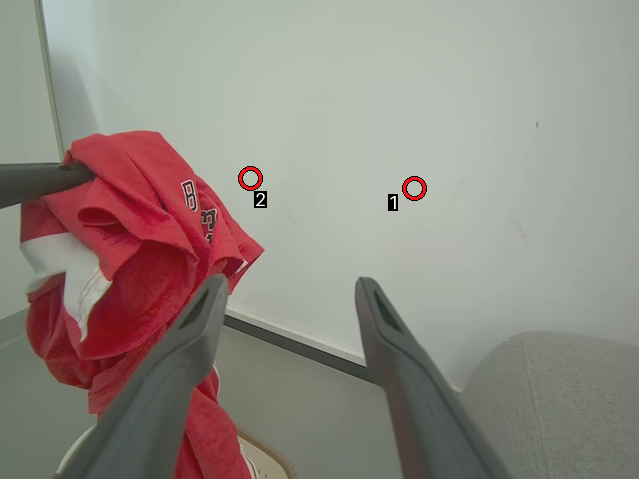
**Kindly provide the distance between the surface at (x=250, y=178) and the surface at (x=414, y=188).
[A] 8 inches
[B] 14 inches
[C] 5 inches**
[B]

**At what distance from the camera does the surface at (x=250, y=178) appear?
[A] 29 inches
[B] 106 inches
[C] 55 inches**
[A]

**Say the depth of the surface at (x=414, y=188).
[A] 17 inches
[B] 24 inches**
[B]

